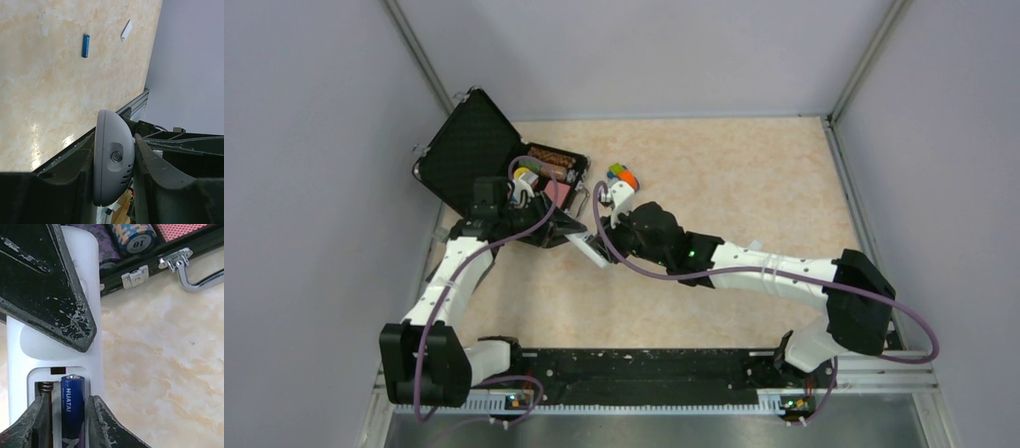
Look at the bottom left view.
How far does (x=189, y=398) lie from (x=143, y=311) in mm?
104

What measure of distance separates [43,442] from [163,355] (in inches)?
9.29

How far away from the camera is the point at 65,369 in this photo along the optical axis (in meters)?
0.147

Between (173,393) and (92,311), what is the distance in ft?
0.654

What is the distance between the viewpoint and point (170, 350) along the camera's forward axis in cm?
34.8

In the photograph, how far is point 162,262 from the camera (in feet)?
1.146

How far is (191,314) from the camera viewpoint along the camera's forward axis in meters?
0.360

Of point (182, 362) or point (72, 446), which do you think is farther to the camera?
point (182, 362)

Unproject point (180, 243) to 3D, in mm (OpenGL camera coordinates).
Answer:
(67, 91, -350)

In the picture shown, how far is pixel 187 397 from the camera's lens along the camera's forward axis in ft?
1.076

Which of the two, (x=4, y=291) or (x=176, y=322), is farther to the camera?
(x=176, y=322)

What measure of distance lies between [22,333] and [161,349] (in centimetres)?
22.2

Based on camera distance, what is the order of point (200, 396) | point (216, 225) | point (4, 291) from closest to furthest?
1. point (4, 291)
2. point (200, 396)
3. point (216, 225)

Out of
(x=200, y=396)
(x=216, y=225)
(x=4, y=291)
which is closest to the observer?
(x=4, y=291)

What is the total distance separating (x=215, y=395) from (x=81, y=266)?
0.220 meters

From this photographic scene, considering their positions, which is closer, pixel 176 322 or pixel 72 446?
pixel 72 446

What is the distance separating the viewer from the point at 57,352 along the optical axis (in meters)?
0.146

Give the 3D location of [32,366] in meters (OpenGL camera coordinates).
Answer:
(-0.035, -0.013, -0.144)

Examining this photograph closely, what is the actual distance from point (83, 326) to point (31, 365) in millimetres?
29

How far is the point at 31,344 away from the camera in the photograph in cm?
14.5

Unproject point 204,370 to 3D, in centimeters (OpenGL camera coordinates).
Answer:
(8.9, -3.4, -33.6)

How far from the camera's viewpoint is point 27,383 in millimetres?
144

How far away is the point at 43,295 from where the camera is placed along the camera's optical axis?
0.138 m
